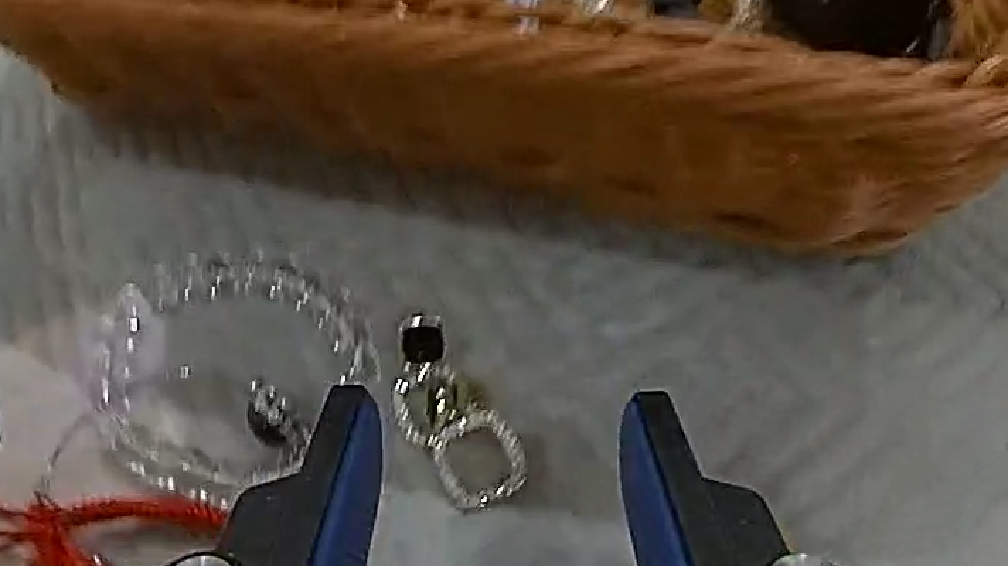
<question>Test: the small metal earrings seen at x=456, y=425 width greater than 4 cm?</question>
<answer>no</answer>
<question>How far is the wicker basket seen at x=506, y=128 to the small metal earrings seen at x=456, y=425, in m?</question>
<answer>0.055 m</answer>
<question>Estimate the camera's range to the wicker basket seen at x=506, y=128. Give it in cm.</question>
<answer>16.2 cm</answer>
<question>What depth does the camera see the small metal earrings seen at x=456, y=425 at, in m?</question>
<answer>0.150 m</answer>
